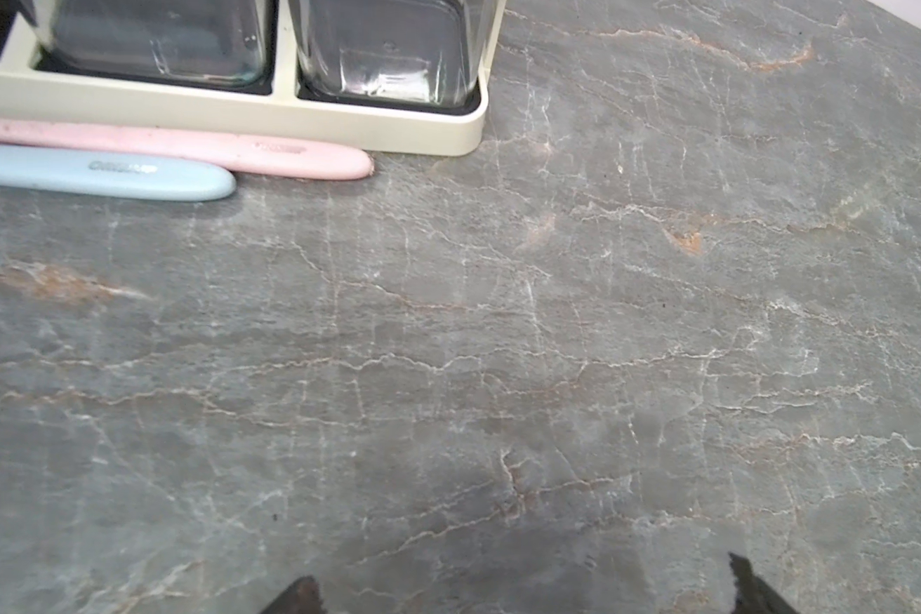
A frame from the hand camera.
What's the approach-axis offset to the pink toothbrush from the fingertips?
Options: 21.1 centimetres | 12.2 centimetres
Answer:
12.2 centimetres
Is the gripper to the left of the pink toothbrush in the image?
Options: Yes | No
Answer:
No
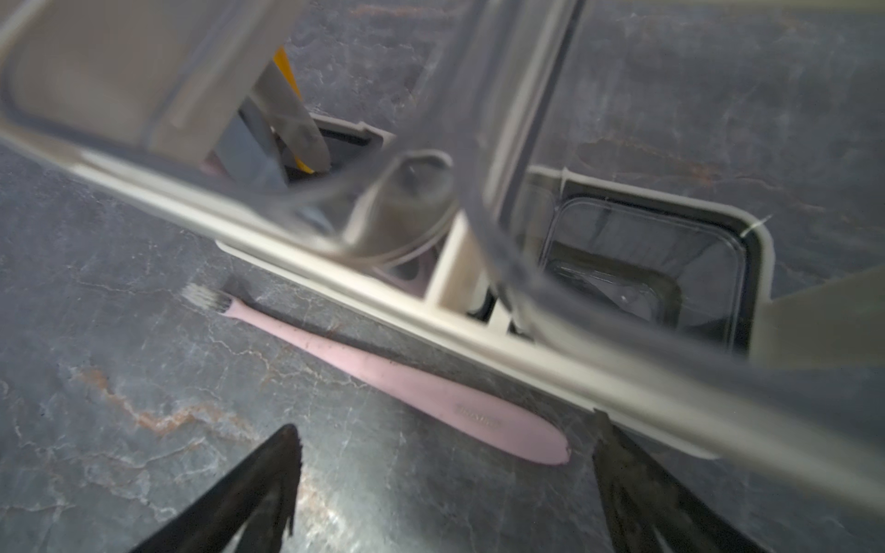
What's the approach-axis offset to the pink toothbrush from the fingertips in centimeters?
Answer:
1.6 centimetres.
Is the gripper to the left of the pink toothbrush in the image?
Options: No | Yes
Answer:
Yes
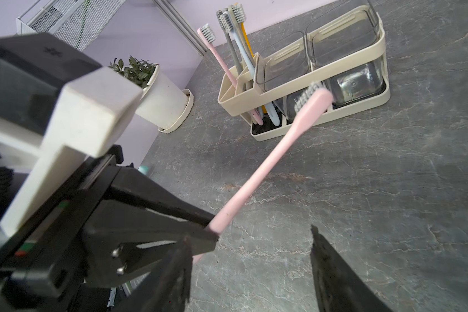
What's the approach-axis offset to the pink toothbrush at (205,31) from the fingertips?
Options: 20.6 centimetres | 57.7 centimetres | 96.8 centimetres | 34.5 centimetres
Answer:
20.6 centimetres
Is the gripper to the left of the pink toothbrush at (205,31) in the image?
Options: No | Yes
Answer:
No
